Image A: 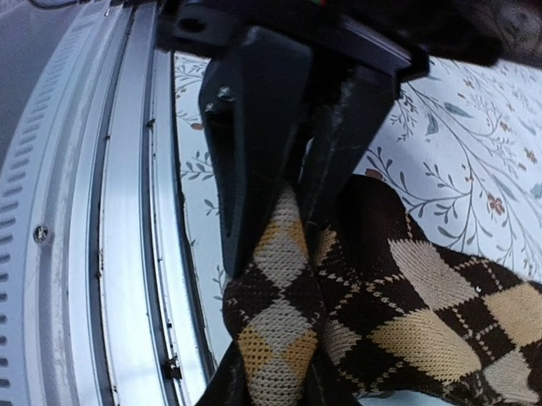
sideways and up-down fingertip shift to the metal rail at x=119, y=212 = 0.076 m to the left / 0.027 m up
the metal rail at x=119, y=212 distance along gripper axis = 0.052 m
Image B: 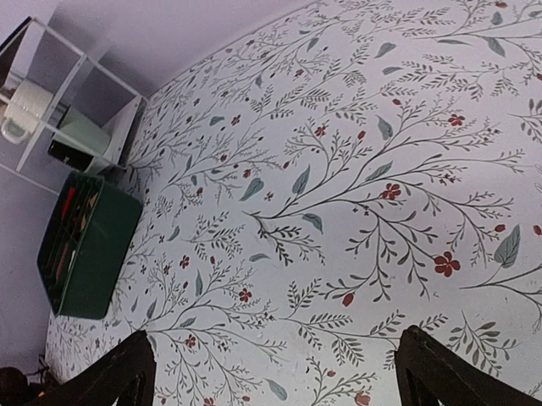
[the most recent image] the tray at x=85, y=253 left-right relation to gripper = left
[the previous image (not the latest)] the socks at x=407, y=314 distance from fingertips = 0.048 m
